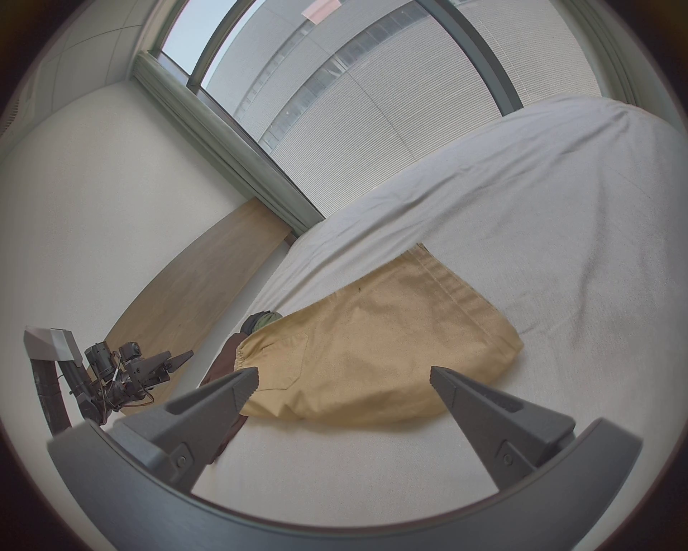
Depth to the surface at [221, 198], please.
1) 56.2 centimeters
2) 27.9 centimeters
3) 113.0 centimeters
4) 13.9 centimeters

3

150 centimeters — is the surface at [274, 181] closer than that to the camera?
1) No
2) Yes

2

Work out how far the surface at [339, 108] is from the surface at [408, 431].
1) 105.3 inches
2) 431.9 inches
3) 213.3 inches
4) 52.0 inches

4

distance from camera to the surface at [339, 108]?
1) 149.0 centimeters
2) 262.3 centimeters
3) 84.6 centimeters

3

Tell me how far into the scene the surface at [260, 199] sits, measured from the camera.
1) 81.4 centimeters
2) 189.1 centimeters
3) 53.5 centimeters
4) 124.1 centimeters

4

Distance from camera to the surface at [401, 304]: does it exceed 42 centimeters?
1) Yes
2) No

2

